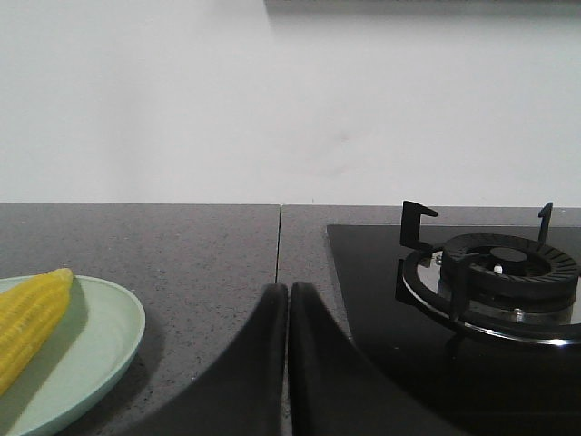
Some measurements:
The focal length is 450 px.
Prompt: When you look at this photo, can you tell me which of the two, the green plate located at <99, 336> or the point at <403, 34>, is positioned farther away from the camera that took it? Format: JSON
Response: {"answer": "point at <403, 34>"}

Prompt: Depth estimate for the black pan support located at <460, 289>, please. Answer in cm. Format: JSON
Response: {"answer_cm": 36.3}

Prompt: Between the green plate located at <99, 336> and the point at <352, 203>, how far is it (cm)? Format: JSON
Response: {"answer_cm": 43.5}

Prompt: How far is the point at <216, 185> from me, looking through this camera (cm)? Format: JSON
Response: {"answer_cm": 66.6}

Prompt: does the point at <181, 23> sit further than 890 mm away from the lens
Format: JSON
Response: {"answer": false}

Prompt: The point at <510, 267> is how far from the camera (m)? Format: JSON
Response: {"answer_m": 0.401}

